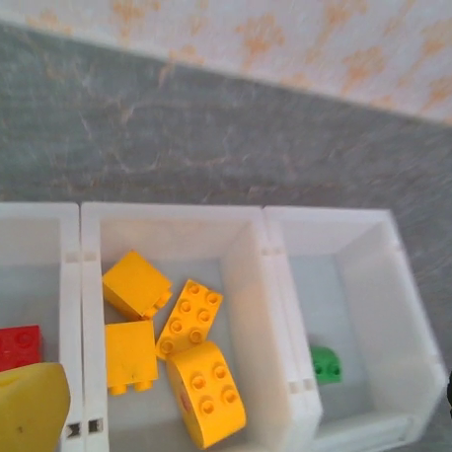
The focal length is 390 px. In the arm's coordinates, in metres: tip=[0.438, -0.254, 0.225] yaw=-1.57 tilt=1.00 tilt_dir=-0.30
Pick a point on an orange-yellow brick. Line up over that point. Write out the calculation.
Orange-yellow brick: pixel (201, 382)
Where the gripper would land: (131, 419)
Error right in the picture ≈ 0.036 m
Error up in the picture ≈ 0.021 m
Picture right, in the arm's axes = (cos(yaw), sin(yaw)) = (cos(-1.57), sin(-1.57)) = (0.001, -1.000)
Picture up, in the arm's axes = (-sin(yaw), cos(yaw)) = (1.000, 0.001)
Move = error right · picture right + error up · picture up = 0.036 · (0.001, -1.000) + 0.021 · (1.000, 0.001) = (0.021, -0.036) m
New position = tip + move = (0.438, -0.254) + (0.021, -0.036) = (0.459, -0.290) m
Length of the move = √(0.021² + (-0.036)²) = 0.042 m
Lined up already (within 0.02 m)? 0.042 ≥ 0.02, so no
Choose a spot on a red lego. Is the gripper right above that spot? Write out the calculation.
Red lego: pixel (2, 349)
Where the gripper would land: (131, 419)
Error right in the picture ≈ -0.081 m
Error up in the picture ≈ 0.033 m
Picture right, in the arm's axes = (cos(yaw), sin(yaw)) = (cos(-1.57), sin(-1.57)) = (0.001, -1.000)
Picture up, in the arm's axes = (-sin(yaw), cos(yaw)) = (1.000, 0.001)
Move = error right · picture right + error up · picture up = -0.081 · (0.001, -1.000) + 0.033 · (1.000, 0.001) = (0.033, 0.081) m
New position = tip + move = (0.438, -0.254) + (0.033, 0.081) = (0.471, -0.173) m
Length of the move = √(0.033² + 0.081²) = 0.087 m
Lined up (within 0.02 m)? 0.087 ≥ 0.02, so no
